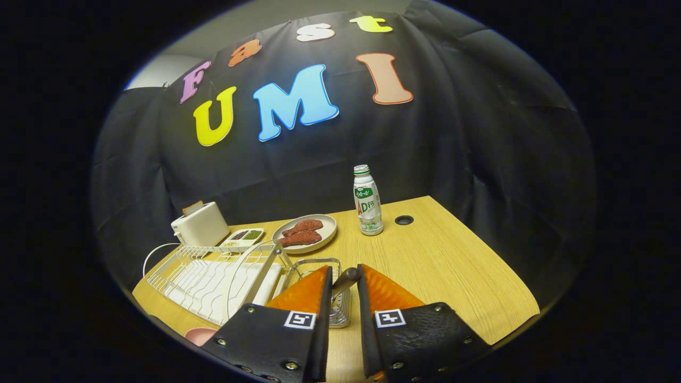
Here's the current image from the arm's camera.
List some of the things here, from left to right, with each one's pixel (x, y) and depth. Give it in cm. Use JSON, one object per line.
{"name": "reddish brown meat", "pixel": [304, 237], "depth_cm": 45.6}
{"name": "blue letter M", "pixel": [307, 89], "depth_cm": 50.7}
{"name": "reddish brown meat", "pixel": [312, 224], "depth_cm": 53.1}
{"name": "white plate", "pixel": [329, 230], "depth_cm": 49.9}
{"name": "white green bottle", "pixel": [365, 192], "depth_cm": 39.2}

